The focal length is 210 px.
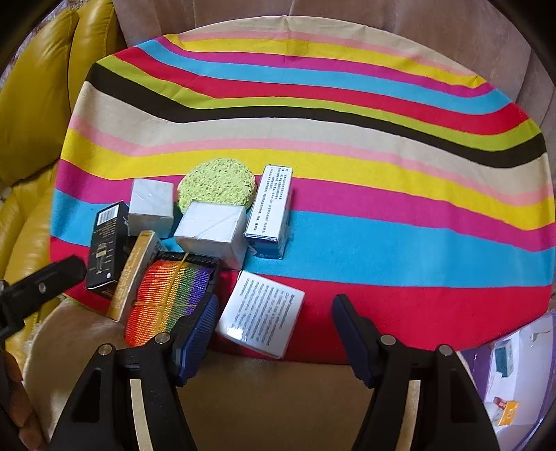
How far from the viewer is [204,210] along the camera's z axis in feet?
0.48

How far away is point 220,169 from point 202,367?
178mm

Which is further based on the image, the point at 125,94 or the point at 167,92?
the point at 167,92

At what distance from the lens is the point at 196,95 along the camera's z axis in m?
0.30

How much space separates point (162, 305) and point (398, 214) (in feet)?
0.71

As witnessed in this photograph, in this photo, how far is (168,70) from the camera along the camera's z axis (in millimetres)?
277

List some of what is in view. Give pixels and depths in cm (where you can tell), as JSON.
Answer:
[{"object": "beige cushion", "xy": [271, 399], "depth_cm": 11.7}, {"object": "white printed box", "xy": [262, 312], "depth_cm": 11.0}, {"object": "green round sponge", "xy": [217, 182], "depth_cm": 19.3}, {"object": "striped cloth", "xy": [348, 146], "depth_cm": 23.9}, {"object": "black box", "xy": [104, 246], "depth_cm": 13.6}, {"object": "purple-rimmed bin", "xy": [518, 378]}]

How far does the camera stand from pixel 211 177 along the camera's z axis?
0.642 feet

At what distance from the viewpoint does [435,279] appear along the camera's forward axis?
15.3 centimetres

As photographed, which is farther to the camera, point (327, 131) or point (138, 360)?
point (327, 131)

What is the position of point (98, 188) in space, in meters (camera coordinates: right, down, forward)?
(-0.251, -0.073, 0.221)

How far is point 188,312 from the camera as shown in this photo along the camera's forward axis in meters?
0.12

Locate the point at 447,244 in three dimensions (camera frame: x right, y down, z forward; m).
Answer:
(0.180, 0.006, 0.169)

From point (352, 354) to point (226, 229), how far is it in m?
0.10

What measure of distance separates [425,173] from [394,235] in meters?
0.12

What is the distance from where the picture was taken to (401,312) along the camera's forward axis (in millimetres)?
144

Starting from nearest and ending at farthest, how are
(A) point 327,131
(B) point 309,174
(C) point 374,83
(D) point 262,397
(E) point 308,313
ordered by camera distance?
(D) point 262,397
(E) point 308,313
(B) point 309,174
(A) point 327,131
(C) point 374,83

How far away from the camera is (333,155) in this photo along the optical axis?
0.23 meters
